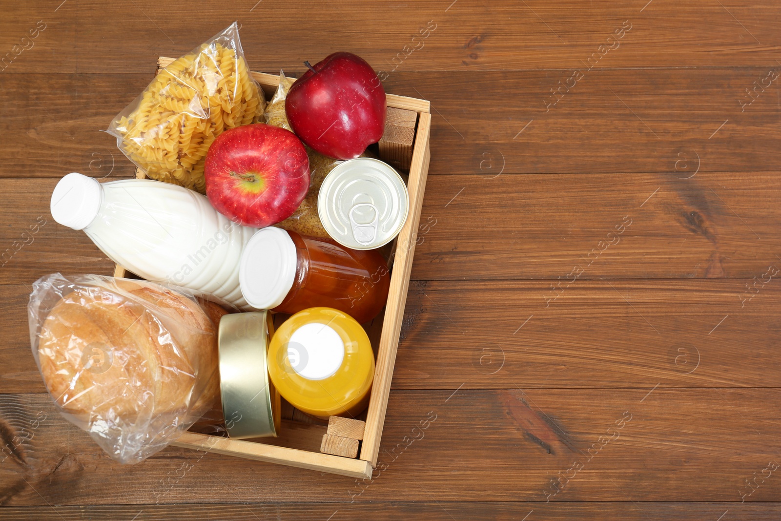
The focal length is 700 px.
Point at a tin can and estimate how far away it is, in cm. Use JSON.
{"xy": [248, 376], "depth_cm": 55.0}
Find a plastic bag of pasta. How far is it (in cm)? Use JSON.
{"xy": [189, 111], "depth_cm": 57.9}
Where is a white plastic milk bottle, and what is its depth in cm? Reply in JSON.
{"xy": [157, 231], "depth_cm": 55.6}
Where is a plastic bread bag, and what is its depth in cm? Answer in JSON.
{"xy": [124, 359], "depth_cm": 51.2}
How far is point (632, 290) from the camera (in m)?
0.721
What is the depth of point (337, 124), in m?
0.572
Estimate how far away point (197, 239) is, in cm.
57.2
